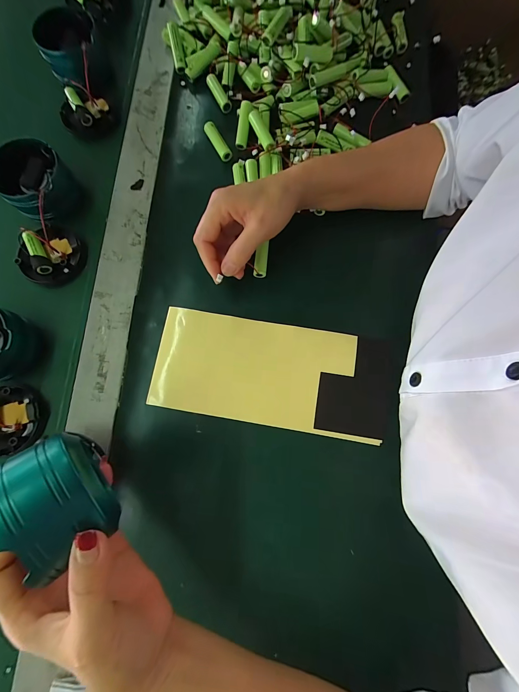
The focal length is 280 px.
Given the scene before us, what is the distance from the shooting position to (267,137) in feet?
1.070

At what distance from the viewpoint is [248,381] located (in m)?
0.300

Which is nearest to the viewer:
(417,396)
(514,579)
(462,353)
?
(514,579)

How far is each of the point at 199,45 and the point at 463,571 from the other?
1.919ft

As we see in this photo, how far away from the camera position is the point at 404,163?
0.290 m

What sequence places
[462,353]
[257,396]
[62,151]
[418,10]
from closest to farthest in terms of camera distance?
[462,353]
[257,396]
[62,151]
[418,10]

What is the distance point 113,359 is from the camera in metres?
0.301

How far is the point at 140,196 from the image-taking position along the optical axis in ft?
1.115

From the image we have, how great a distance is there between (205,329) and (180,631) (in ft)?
0.800

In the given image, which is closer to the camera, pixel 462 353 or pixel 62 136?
pixel 462 353

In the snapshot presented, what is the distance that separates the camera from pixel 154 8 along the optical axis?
1.291 feet

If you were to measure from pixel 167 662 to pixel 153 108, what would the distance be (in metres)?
0.544

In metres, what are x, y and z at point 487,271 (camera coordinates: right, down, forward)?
(0.159, -0.052, 0.197)

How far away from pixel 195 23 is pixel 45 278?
0.384 meters

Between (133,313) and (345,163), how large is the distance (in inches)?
10.67

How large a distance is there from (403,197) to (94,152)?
1.285 ft

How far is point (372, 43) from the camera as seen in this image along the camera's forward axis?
14.66 inches

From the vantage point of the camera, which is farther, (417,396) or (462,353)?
(417,396)

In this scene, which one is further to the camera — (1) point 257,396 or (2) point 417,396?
(1) point 257,396

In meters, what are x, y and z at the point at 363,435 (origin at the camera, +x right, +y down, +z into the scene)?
(0.107, 0.092, 0.289)

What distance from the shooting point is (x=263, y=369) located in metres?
0.302

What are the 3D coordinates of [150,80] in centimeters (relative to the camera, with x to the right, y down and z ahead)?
(-14.3, -34.9, 37.0)

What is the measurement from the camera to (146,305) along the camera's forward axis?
0.314 m
